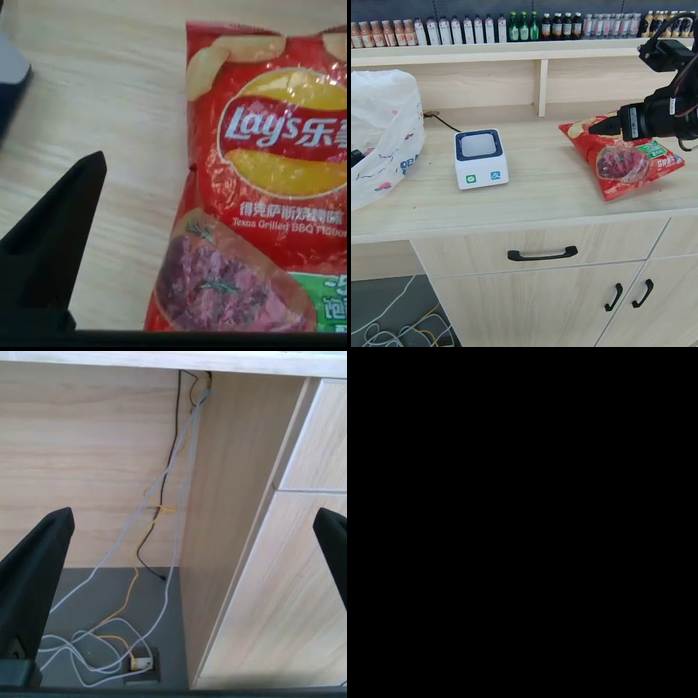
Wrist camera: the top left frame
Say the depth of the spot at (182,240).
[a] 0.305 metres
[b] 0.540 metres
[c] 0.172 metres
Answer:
c
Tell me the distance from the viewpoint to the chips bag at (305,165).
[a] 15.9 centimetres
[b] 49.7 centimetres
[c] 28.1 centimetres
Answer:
a
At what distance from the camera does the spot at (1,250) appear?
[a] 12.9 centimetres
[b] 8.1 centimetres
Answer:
b
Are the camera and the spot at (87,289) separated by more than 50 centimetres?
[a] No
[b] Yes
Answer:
a
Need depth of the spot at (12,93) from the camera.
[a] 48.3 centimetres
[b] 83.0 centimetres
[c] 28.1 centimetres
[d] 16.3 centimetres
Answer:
c
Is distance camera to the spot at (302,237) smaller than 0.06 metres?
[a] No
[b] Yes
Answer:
a
